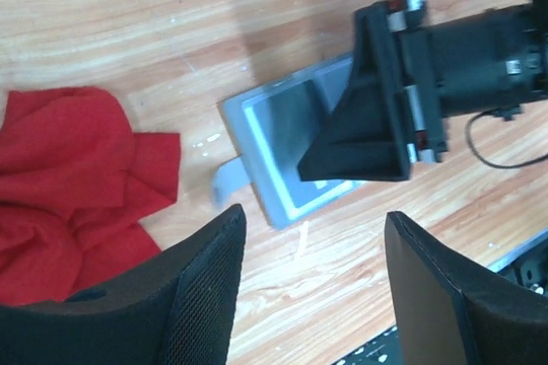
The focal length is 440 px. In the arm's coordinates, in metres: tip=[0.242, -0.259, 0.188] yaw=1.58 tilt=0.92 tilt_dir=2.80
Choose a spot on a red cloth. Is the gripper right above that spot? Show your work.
Red cloth: at (14, 205)
Going straight down, the gripper lands at: (215, 182)
Error right in the image ≈ -0.116 m
Error up in the image ≈ -0.010 m
Image right, in the arm's axes = (cos(yaw), sin(yaw)) = (cos(1.58), sin(1.58)) = (-0.009, 1.000)
Image up, in the arm's axes = (-sin(yaw), cos(yaw)) = (-1.000, -0.009)
Move = error right × image right + error up × image up = -0.116 × (-0.009, 1.000) + (-0.010) × (-1.000, -0.009) = (0.011, -0.116) m
Goal = tip + move = (0.242, -0.259) + (0.011, -0.116) = (0.253, -0.375) m
Length of the move = √(0.011² + (-0.116)²) = 0.117 m
Lined up (within 0.02 m)? 0.117 ≥ 0.02, so no
